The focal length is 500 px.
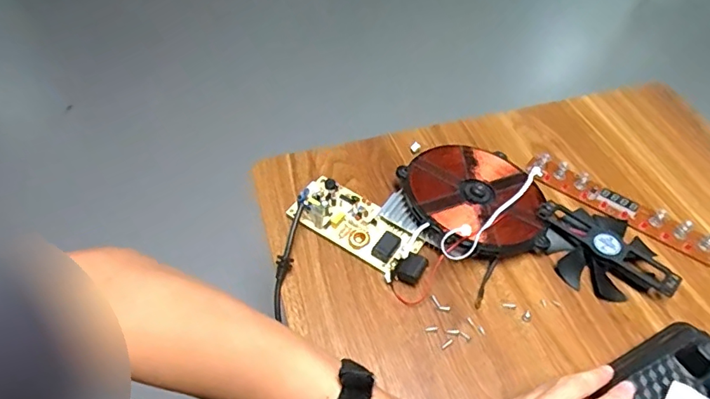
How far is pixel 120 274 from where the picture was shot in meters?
0.29

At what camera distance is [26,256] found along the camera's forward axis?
260 millimetres

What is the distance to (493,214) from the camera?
1.761ft

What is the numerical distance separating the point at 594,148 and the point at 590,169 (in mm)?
32

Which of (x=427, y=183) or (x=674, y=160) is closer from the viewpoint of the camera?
(x=427, y=183)

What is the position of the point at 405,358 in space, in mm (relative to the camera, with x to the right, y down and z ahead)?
(46, 146, 467)

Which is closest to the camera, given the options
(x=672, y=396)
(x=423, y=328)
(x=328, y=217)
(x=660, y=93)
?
(x=672, y=396)

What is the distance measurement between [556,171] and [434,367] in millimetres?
291

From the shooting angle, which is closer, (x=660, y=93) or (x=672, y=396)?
(x=672, y=396)

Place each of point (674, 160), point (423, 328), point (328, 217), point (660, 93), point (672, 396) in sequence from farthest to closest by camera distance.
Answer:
1. point (660, 93)
2. point (674, 160)
3. point (328, 217)
4. point (423, 328)
5. point (672, 396)

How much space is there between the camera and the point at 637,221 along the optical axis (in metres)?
0.57

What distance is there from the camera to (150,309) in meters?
0.29

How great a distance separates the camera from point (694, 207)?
597 millimetres

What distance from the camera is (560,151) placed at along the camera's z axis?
0.65m

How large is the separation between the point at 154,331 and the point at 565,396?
0.30 m

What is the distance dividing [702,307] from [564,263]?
5.06 inches

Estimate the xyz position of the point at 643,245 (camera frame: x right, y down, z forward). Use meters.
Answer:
(0.301, 0.048, 0.544)

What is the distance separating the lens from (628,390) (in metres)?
0.39

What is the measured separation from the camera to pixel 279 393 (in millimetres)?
307

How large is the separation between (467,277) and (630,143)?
1.004 ft

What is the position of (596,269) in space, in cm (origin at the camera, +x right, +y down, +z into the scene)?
(24.4, 7.0, 52.3)

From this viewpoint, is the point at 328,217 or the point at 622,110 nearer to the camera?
the point at 328,217

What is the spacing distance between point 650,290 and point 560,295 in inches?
3.45
